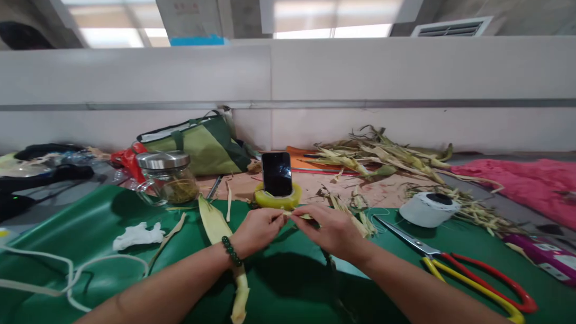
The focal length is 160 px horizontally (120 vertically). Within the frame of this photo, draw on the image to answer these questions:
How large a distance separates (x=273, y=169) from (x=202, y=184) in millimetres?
261

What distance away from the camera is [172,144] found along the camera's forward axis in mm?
401

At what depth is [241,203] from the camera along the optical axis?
1.381 feet

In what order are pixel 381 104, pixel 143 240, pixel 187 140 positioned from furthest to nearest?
pixel 381 104 > pixel 187 140 > pixel 143 240

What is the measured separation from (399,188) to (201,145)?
621 millimetres

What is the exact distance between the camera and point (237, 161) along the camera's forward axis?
552mm

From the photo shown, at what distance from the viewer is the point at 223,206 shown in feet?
1.327

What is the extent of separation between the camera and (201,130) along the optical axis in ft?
1.445

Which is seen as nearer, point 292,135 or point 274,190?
point 274,190

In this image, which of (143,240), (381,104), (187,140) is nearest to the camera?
(143,240)

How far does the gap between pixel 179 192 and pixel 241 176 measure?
200mm

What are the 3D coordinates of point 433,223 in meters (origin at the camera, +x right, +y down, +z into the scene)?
(0.312, 0.178, 0.394)

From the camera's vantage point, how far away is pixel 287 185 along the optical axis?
42.9cm

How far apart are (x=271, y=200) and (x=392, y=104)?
1.962 ft

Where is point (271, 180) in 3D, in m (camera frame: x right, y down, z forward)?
(-0.045, 0.064, 0.423)

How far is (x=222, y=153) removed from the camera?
0.496m

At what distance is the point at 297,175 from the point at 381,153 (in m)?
0.330

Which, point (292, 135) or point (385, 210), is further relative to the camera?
point (292, 135)

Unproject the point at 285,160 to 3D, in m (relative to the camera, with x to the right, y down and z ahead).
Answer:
(-0.008, -0.003, 0.424)

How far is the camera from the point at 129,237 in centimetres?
28.6

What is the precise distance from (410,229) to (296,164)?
0.387m

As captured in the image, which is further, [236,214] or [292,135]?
[292,135]

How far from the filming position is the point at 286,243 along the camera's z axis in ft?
1.071
